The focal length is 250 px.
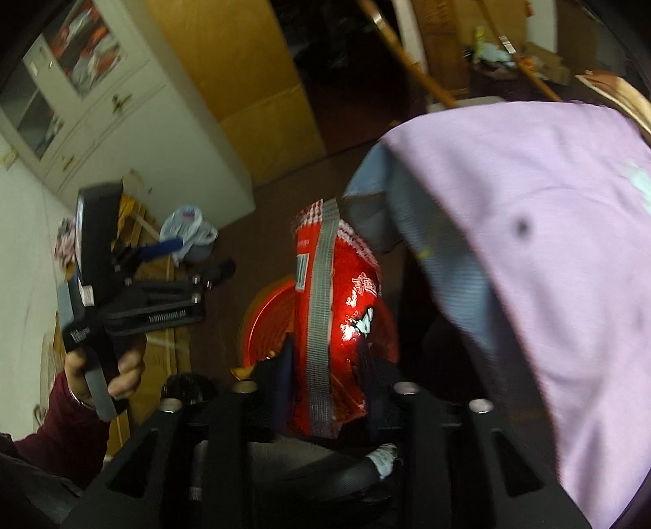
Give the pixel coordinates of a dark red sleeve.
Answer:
[53, 427]

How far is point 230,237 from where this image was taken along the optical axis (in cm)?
124.8

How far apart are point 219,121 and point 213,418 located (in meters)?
1.52

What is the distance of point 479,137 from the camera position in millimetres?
153

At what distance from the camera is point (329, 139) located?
1607mm

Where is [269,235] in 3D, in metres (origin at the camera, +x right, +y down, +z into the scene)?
(-0.280, -0.209, 1.191)

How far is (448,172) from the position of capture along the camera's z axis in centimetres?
14.6

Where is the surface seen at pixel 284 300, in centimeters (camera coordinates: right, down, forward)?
(-6.3, 3.2, 36.7)

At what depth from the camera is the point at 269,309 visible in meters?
0.35

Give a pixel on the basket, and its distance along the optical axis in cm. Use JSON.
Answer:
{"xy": [265, 318], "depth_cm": 35.1}

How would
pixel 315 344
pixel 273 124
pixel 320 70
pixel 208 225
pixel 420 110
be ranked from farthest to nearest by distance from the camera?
pixel 320 70
pixel 273 124
pixel 208 225
pixel 420 110
pixel 315 344

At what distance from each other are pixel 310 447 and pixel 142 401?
0.67m

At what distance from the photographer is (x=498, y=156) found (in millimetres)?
140

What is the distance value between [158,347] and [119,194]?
878 millimetres

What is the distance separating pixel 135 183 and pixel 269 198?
749mm

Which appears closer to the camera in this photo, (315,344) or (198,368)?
(315,344)

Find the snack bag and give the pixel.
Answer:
(334, 309)

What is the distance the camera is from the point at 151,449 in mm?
47

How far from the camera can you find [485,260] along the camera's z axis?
0.12 m

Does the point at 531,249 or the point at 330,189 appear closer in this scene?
the point at 531,249
